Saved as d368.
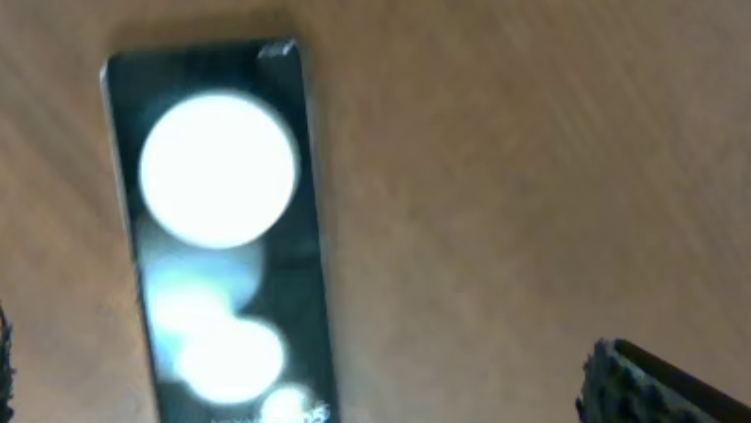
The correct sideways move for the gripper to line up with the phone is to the left.
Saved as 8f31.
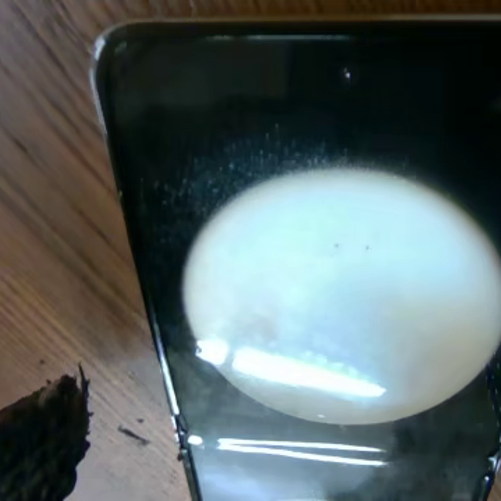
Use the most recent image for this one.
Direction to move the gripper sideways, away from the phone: left.
